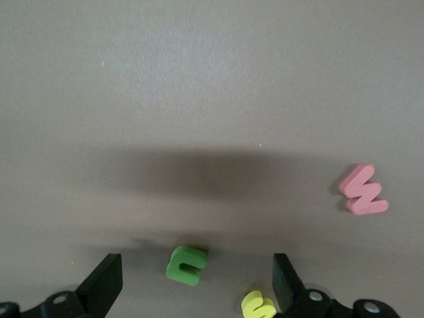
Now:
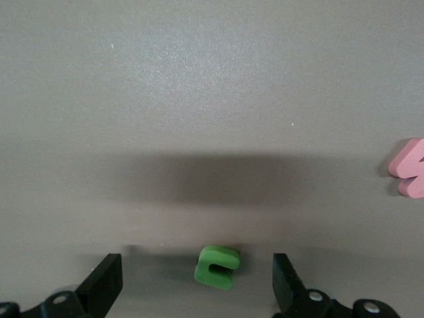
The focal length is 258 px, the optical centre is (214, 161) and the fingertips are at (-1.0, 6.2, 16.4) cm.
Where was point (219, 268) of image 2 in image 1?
[188, 266]
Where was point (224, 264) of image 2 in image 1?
[193, 263]
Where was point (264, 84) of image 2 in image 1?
[244, 95]
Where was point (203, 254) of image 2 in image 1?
[175, 254]
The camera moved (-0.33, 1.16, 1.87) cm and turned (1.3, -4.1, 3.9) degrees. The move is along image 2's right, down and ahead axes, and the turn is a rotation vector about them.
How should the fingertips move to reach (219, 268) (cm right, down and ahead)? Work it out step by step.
Same point in image 1: (188, 266)
Lens distortion: small
With the camera's turn undone = (188, 266) rotated by (-1.3, 4.1, -3.9) degrees = (214, 273)
Parallax in x = 214 - 219 = -5 px, too small to triangulate
Depth by eye: about 16.5 cm
Right of the camera = (x - centre x) * depth / focal length = (219 - 214) * 16.5 / 258 = 0.3 cm
Down from the camera = (y - centre y) * depth / focal length = (268 - 161) * 16.5 / 258 = 6.8 cm
Offset = (right, down, depth) - fingertips = (0.3, 6.8, 16.5) - (-1.0, 6.2, 16.4) = (1.3, 0.6, 0.1) cm
Is that point where the fingertips would close? yes
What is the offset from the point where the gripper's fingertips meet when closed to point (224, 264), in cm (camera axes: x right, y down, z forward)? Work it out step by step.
Same point in image 1: (193, 263)
Lens distortion: small
With the camera's turn undone = (193, 263) rotated by (-1.3, 4.1, -3.9) degrees = (219, 270)
Parallax in y = 270 - 264 = 6 px, too small to triangulate
Depth by eye: about 15.8 cm
Right of the camera = (x - centre x) * depth / focal length = (224 - 214) * 15.8 / 258 = 0.6 cm
Down from the camera = (y - centre y) * depth / focal length = (264 - 161) * 15.8 / 258 = 6.3 cm
Offset = (right, down, depth) - fingertips = (0.6, 6.3, 15.8) - (-1.0, 6.2, 16.4) = (1.6, 0.1, -0.6) cm
Is that point where the fingertips would close? yes
